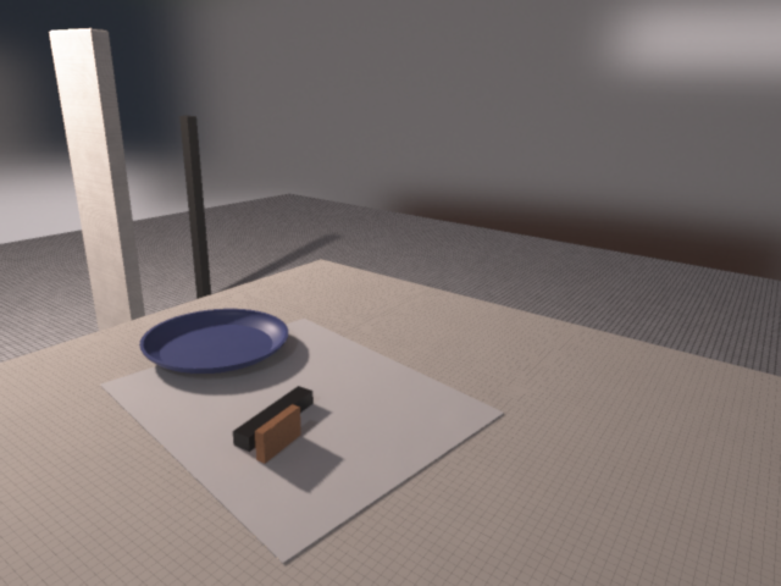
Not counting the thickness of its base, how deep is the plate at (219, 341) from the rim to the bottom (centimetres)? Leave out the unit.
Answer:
1.7
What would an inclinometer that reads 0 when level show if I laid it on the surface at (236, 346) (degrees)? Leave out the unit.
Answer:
0
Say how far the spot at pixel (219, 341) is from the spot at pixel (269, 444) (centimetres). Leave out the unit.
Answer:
28.0
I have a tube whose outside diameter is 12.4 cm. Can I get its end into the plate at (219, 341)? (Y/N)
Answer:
Y
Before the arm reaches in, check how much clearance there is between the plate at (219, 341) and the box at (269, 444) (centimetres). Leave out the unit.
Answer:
13.5
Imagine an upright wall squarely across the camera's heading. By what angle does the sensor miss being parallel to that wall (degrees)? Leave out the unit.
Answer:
20
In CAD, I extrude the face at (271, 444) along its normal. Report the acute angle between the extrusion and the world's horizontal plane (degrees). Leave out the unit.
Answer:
0
